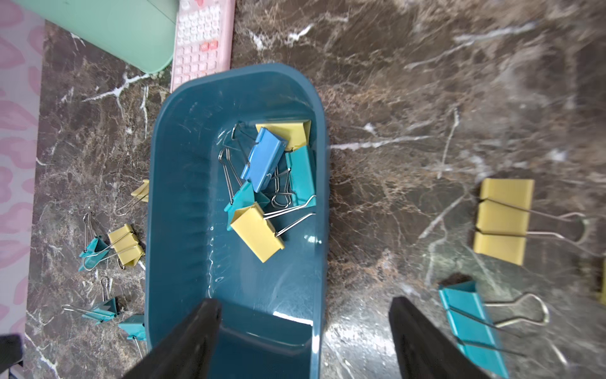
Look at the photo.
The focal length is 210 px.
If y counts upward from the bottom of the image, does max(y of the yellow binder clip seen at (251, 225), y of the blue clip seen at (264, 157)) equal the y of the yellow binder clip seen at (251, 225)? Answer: No.
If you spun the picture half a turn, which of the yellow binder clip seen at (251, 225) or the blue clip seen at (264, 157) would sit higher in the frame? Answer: The yellow binder clip.
